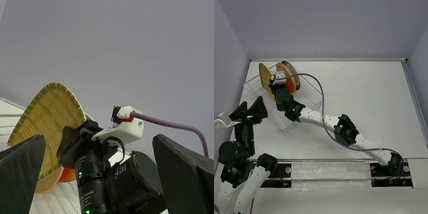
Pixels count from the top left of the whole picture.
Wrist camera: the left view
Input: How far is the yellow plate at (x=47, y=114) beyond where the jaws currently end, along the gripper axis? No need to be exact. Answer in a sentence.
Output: In the pointing direction, the distance still to close between the jaws and the yellow plate at (x=47, y=114) is 19 cm.
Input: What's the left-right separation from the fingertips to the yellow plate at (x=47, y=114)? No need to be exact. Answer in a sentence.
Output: Centering the tool tip on the yellow plate at (x=47, y=114) calls for a sideways translation of 12 cm left.
